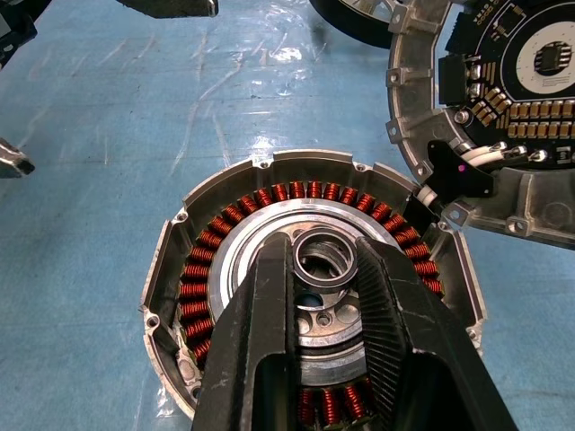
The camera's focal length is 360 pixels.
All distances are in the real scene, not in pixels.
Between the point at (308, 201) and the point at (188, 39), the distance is 19 cm.
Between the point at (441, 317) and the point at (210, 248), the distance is 7 cm.
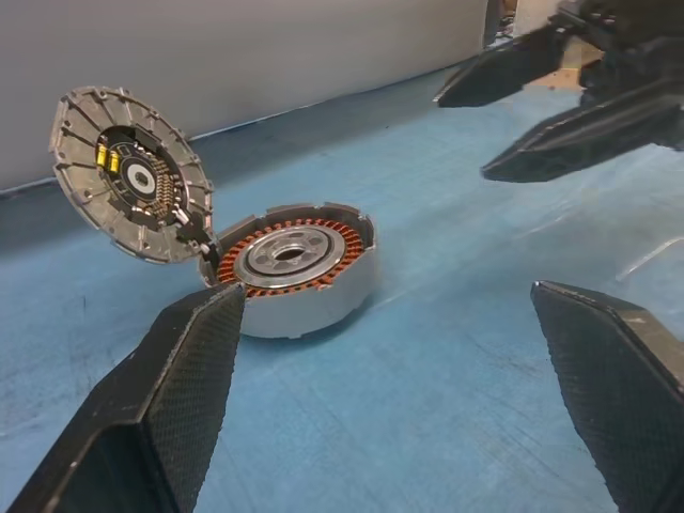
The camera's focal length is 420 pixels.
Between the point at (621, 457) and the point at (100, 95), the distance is 24 cm.
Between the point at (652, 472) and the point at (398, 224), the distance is 24 cm.
